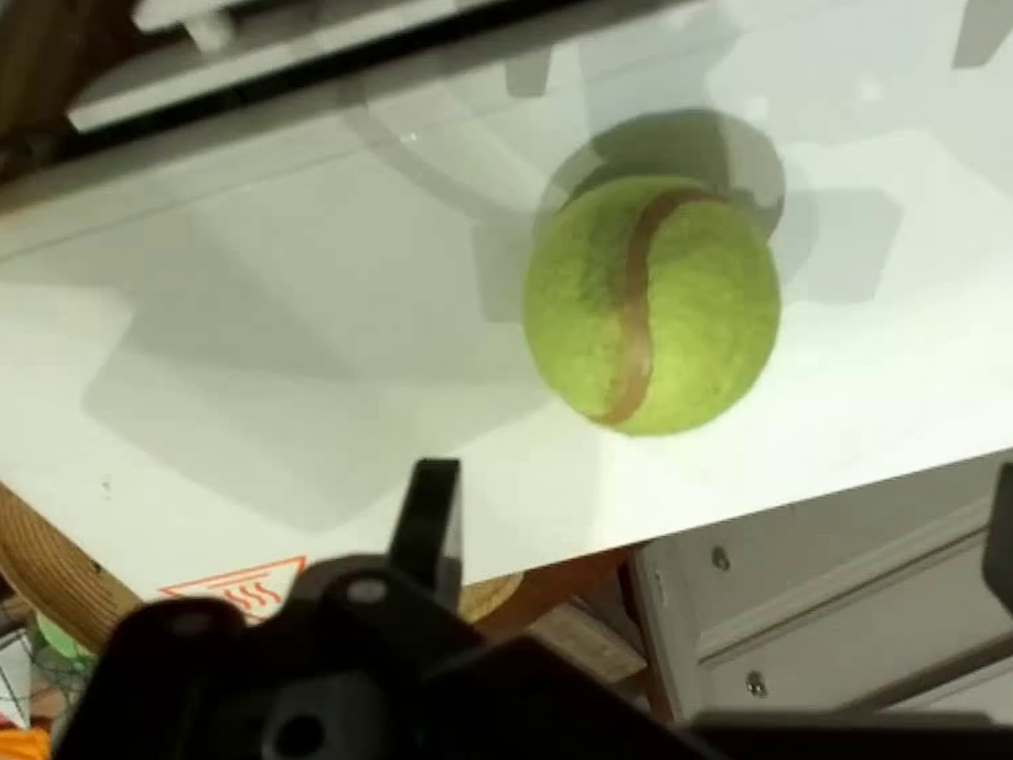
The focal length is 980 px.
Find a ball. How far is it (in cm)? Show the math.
Position in the image: (651, 282)
Endpoints: (651, 176), (651, 434)
Span in the image = 434 - 176 = 258 px
Physical span ≈ 6.2 cm
Depth = focal length · physical span / span in the image = 980 · 6.2 / 258 = 23.6 cm
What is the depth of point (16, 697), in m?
0.72
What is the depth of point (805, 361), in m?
0.32
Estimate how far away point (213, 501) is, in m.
0.33
